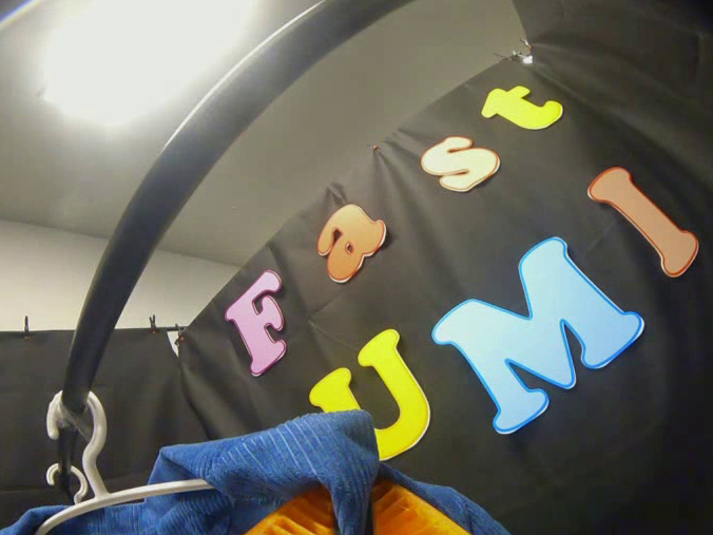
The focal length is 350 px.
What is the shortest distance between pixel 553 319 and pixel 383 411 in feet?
1.280

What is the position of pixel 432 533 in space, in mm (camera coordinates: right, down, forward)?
(25, 94, 73)

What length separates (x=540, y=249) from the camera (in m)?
0.580

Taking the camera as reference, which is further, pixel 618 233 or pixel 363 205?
pixel 363 205

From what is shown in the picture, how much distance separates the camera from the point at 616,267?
476mm

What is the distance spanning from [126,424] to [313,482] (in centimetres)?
93.9

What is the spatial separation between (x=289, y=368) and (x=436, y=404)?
39.6 centimetres

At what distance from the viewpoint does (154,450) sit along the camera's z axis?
680mm

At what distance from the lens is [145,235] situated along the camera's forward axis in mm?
90

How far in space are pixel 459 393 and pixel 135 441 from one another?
2.792 ft

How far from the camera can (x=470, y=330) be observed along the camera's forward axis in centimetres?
59.5

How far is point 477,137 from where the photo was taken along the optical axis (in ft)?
2.617

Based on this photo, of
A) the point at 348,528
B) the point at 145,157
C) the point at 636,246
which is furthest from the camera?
the point at 145,157

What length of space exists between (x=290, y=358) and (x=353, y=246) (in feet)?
1.188

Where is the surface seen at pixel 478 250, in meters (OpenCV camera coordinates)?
(0.248, -0.045, 0.661)

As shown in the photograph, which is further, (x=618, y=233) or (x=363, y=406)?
(x=363, y=406)

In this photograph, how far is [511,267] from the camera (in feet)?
1.980

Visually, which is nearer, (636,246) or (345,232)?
(636,246)

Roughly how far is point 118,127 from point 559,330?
1745 millimetres

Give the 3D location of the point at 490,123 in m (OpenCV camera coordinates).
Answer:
(0.356, -0.452, 0.790)

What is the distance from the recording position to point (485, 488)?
17.13 inches

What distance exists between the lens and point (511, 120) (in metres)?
0.755

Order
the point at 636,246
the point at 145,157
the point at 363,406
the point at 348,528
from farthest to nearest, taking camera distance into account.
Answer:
the point at 145,157, the point at 363,406, the point at 636,246, the point at 348,528
